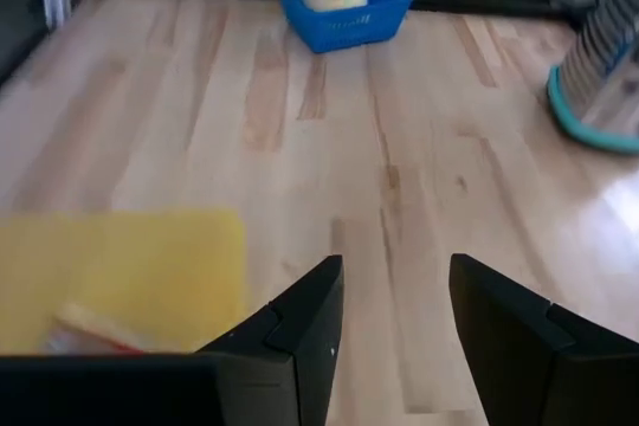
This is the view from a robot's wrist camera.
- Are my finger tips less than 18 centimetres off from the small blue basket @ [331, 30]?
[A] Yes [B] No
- B
